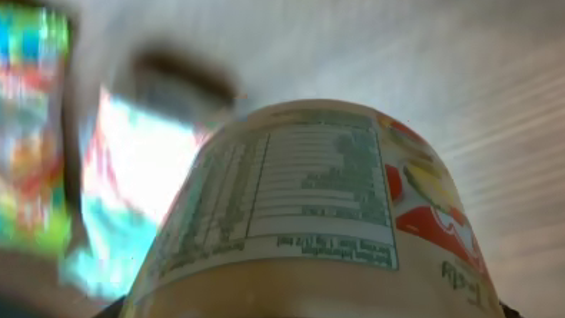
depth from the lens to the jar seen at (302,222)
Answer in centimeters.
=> 7.5 centimeters
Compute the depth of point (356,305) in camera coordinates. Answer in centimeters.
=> 6.3 centimeters
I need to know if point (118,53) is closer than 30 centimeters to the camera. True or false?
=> true
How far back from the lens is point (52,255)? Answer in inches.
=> 15.1 inches
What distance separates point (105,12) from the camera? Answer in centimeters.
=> 19.6 centimeters
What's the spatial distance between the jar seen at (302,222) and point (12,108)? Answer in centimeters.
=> 19.7 centimeters
